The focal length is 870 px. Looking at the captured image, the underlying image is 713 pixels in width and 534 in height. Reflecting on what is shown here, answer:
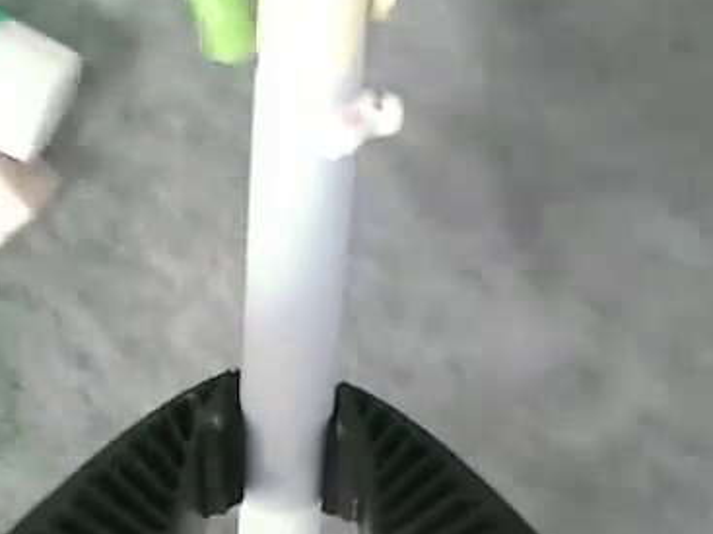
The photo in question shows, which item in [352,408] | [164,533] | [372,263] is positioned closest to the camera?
[164,533]

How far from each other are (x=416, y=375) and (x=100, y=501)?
0.092m

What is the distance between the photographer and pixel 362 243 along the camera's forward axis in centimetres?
16.8

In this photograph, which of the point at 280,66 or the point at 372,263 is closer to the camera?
the point at 280,66

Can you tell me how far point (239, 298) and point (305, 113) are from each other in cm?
7.6

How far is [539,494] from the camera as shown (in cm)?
19.7

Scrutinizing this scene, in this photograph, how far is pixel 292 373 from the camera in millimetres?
120

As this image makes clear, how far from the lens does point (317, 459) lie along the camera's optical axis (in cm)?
13.0

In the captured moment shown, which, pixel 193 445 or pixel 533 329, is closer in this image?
pixel 193 445

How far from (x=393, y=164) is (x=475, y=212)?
0.018 meters

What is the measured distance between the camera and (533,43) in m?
0.147

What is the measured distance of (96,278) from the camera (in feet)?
0.571

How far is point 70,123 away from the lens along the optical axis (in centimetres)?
15.8

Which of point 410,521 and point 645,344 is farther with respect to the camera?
point 645,344

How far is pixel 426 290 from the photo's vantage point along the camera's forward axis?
17.2 centimetres

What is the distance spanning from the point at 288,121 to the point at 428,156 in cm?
5.7

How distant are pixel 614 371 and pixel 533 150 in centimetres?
5.3

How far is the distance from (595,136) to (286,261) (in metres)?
0.070

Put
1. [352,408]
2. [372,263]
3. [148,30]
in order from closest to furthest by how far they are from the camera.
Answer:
[352,408]
[148,30]
[372,263]

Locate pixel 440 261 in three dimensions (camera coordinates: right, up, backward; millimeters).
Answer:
(16, 1, -169)

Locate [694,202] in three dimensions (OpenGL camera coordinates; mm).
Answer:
(62, 12, -161)

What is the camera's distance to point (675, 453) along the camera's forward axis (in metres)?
0.190

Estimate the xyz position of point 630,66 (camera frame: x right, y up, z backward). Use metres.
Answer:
(0.046, 0.034, -0.149)
